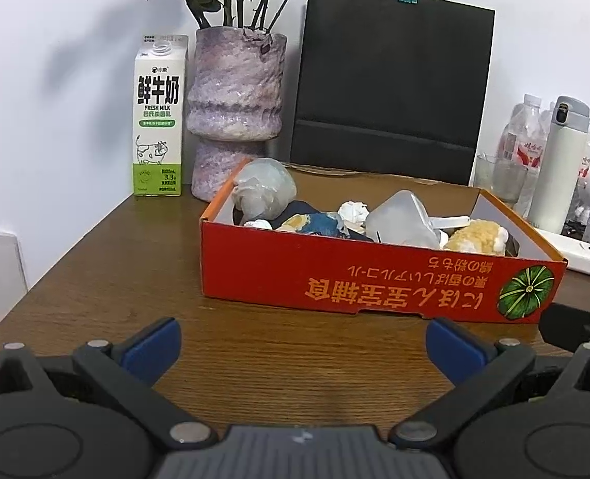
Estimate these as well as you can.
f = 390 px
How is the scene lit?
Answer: Fairly bright, even indoor light
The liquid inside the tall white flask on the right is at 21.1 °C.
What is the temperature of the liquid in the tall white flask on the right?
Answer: The liquid in the flask is at 21.1 °C.
Okay, the milk carton at (158,122) versus the red cardboard box at (359,287): which one's closer to the camera? Use a full sentence.
Answer: Measured from the camera, the closer of the milk carton at (158,122) and the red cardboard box at (359,287) is the red cardboard box.
How far is the red cardboard box at (359,287) from the spot at pixel (83,31)? Use a full sentence.
Answer: The straight-line distance between the red cardboard box at (359,287) and the spot at pixel (83,31) is 62.0 centimetres.
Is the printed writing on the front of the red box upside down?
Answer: Yes, the writing on the front of the red box is upside down.
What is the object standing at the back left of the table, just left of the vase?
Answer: A milk carton
